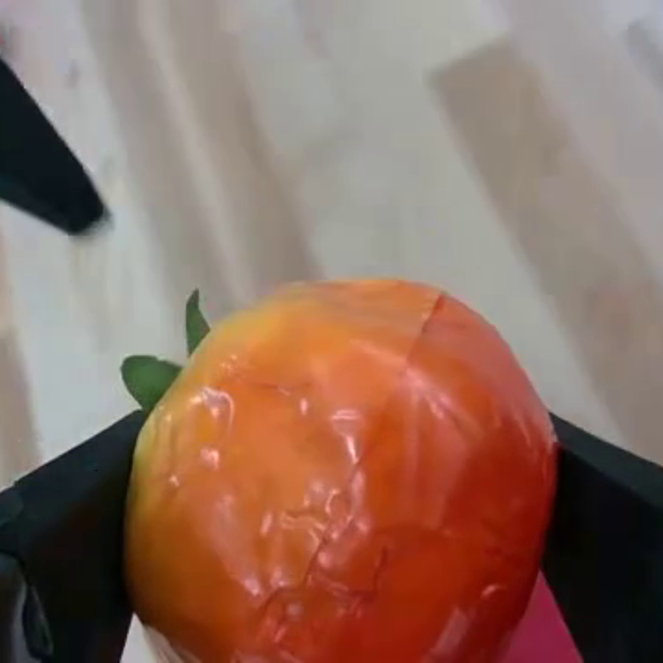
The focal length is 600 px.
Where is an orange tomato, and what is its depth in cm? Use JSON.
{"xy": [339, 470], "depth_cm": 7.0}
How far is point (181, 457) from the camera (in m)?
0.08
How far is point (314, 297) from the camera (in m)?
0.09
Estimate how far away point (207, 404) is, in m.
0.08
